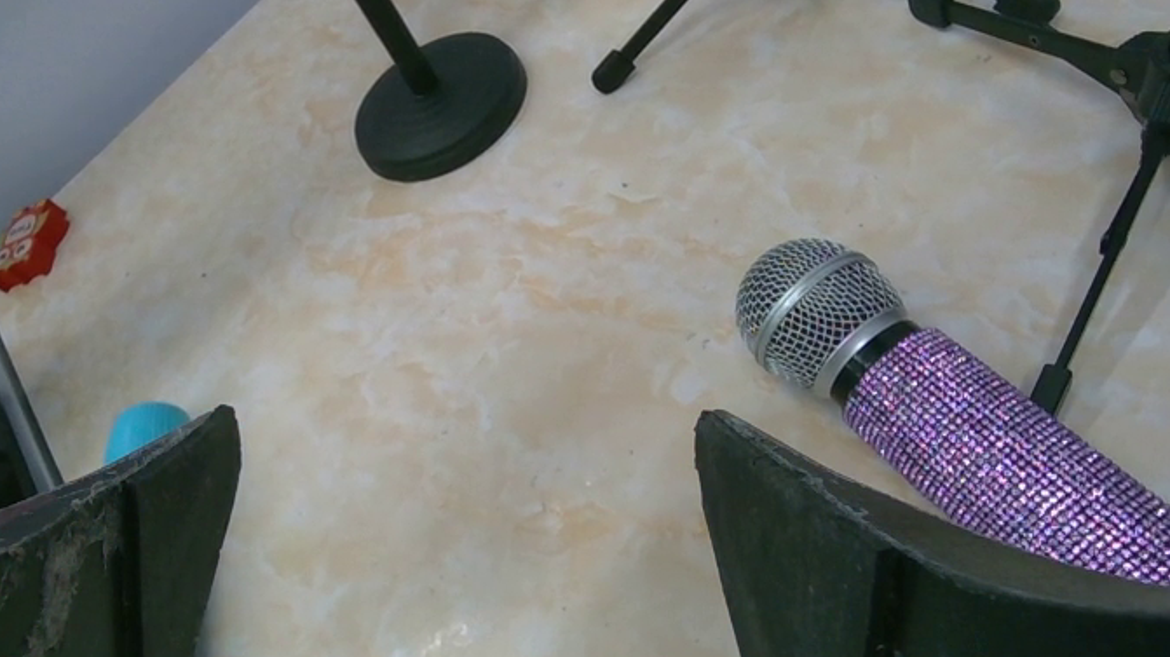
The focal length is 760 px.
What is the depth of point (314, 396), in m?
0.378
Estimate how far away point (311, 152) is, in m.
0.495
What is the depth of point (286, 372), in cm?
39.6
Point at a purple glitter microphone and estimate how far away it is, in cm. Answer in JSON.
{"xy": [1012, 474], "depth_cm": 20.1}
